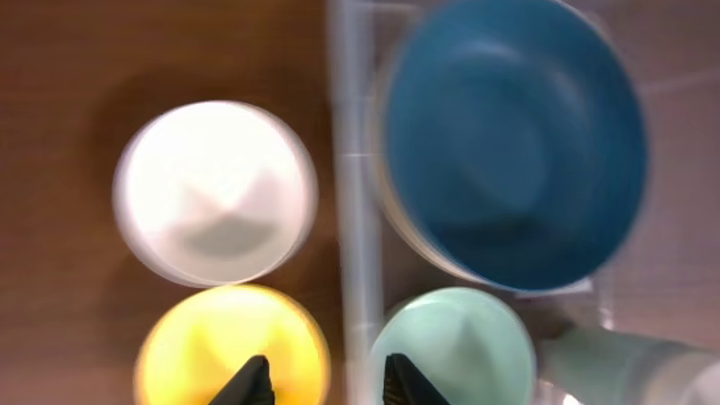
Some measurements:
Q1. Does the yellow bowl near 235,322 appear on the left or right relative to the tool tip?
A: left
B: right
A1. A

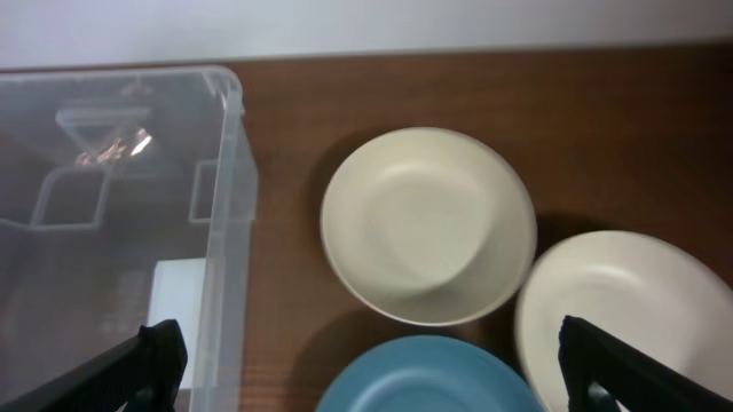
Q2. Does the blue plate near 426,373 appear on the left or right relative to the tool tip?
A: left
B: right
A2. B

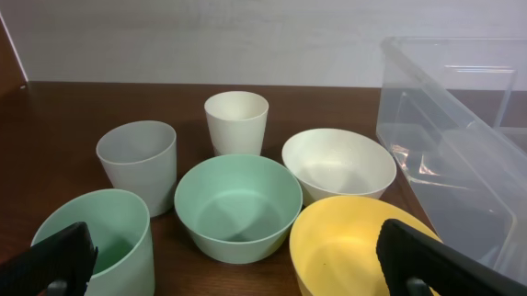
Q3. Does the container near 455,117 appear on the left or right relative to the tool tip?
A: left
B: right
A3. B

